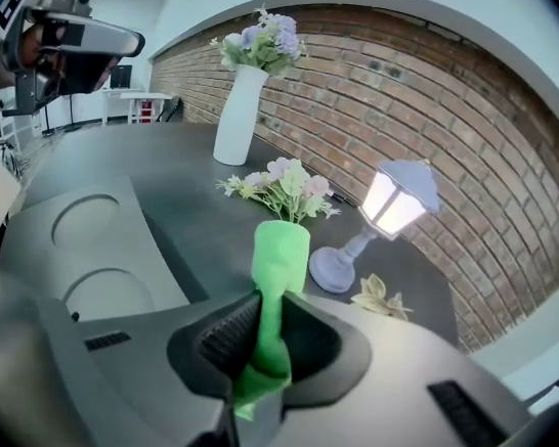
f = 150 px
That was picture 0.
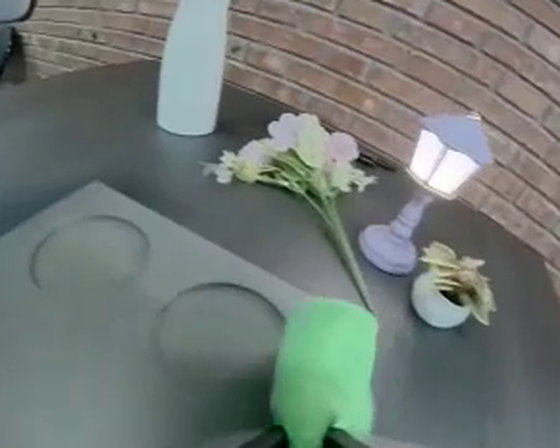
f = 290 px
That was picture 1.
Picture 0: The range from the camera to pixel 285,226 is 134 mm.
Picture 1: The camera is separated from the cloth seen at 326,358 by 105 mm.
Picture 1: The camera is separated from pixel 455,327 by 279 mm.
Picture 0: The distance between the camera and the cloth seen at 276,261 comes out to 118 mm.
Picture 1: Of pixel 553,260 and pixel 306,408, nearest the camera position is pixel 306,408.
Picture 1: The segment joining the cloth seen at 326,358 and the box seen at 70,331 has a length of 139 mm.
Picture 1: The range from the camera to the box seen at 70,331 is 135 mm.
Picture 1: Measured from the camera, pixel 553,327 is 342 mm away.
